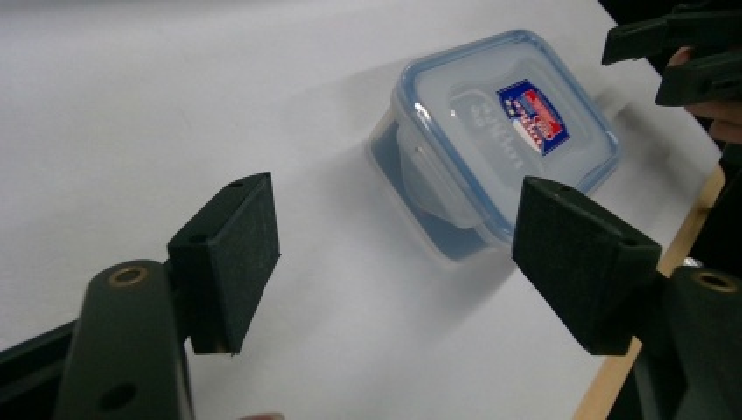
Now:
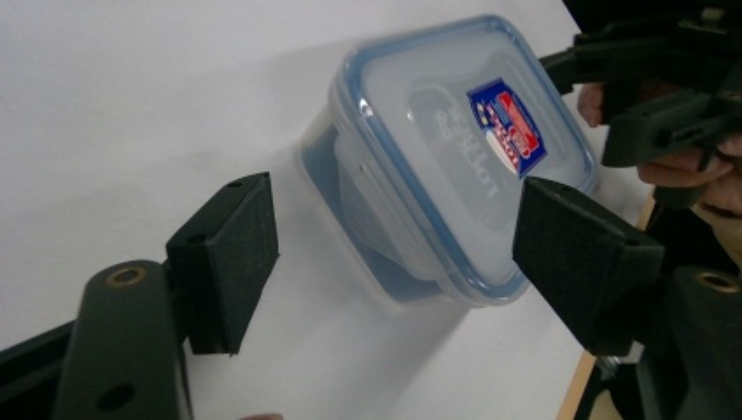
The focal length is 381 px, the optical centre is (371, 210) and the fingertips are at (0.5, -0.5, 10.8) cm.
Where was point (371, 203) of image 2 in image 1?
[424, 175]
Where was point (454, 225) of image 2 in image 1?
[487, 187]
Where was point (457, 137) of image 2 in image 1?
[489, 124]
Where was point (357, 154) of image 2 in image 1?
[413, 139]
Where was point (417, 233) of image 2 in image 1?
[459, 192]
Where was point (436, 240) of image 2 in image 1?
[473, 196]
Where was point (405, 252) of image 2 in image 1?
[450, 209]
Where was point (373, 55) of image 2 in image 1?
[423, 68]
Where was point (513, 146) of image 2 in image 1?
[537, 130]
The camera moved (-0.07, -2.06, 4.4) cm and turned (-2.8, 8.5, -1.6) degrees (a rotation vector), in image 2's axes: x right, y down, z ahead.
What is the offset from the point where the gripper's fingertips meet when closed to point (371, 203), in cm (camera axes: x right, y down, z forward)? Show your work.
In image 1: (424, 175)
Lens distortion: small
Without the rotation = (424, 175) rotated by (2.8, -8.5, 1.6) degrees = (368, 157)
Shift in y = 157 - 203 = -46 px
Pixels from centre = 157 - 210 = -53 px
Depth = (focal length × move down - pixels from centre × move ahead) / shift = (381 × (-2.06) - (-53) × 4.4) / (-46) = (-784.86 - (-233.2)) / (-46) = -551.66 / (-46) = 12.0 cm
Right of the camera = (x - centre x) × depth / focal length = (371 - 371) × 12.0 / 381 = 0.0 cm
Down from the camera = (y - centre y) × depth / focal length = (203 - 210) × 12.0 / 381 = -0.2 cm
Offset = (right, down, depth) - fingertips = (0.0, -0.2, 12.0) - (0.5, -0.5, 10.8) = (-0.5, 0.3, 1.2) cm
Would the fingertips close on that exact spot? maybe
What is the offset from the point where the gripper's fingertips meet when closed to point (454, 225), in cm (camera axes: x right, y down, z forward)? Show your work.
In image 1: (487, 187)
Lens distortion: small
Without the rotation = (487, 187) rotated by (2.8, -8.5, 1.6) degrees = (429, 172)
Shift in y = 172 - 225 = -53 px
Pixels from centre = 172 - 210 = -38 px
Depth = (focal length × move down - pixels from centre × move ahead) / shift = (381 × (-2.06) - (-38) × 4.4) / (-53) = (-784.86 - (-167.2)) / (-53) = -617.66 / (-53) = 11.7 cm
Right of the camera = (x - centre x) × depth / focal length = (454 - 371) × 11.7 / 381 = 2.5 cm
Down from the camera = (y - centre y) × depth / focal length = (225 - 210) × 11.7 / 381 = 0.5 cm
Offset = (right, down, depth) - fingertips = (2.5, 0.5, 11.7) - (0.5, -0.5, 10.8) = (2.0, 1.0, 0.9) cm
Would the fingertips close on that exact spot? maybe
